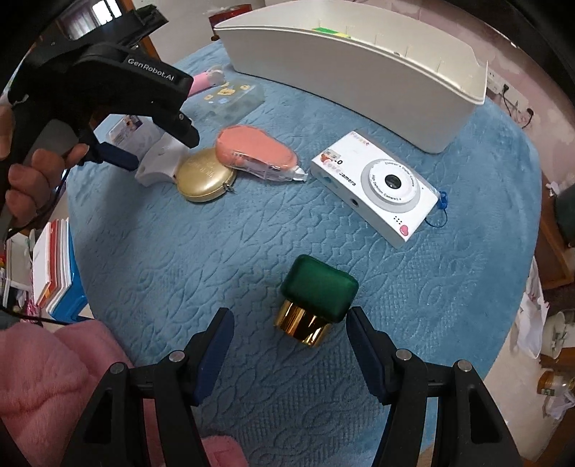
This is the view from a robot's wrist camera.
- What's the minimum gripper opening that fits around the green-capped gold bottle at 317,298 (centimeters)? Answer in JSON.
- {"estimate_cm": 3.7}
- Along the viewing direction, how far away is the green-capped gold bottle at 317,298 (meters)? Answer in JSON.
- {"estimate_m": 0.108}
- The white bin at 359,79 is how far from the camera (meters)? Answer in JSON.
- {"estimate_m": 0.142}
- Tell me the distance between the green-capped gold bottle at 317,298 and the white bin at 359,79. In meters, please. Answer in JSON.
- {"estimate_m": 0.184}
